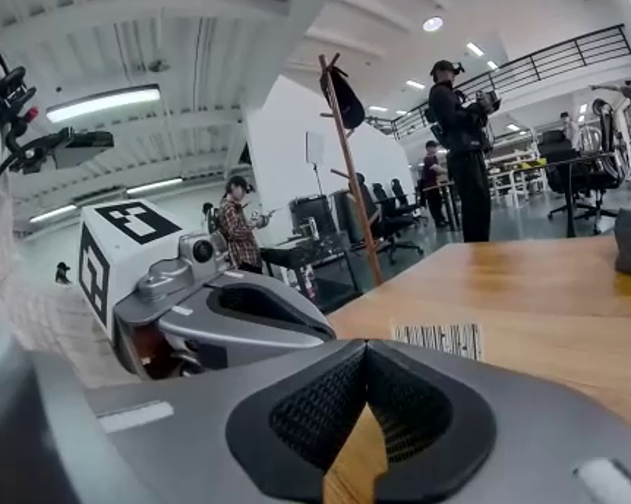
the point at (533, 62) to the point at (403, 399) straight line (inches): 255.5
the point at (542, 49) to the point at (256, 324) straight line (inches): 266.2
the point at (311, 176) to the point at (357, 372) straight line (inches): 136.2
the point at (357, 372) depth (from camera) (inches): 3.8
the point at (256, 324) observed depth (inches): 5.2
